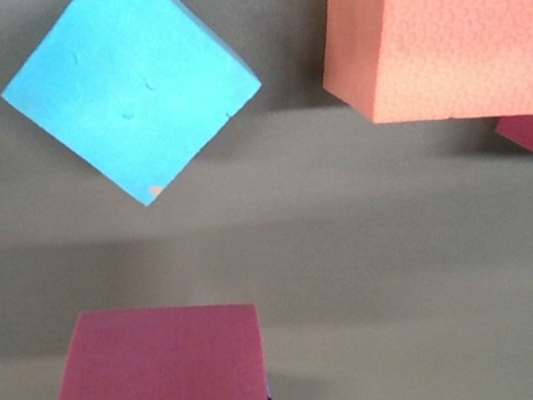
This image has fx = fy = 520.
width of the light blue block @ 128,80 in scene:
5.9 centimeters
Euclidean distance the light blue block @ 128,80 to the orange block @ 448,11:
10.1 centimeters
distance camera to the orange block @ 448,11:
15.7 centimeters
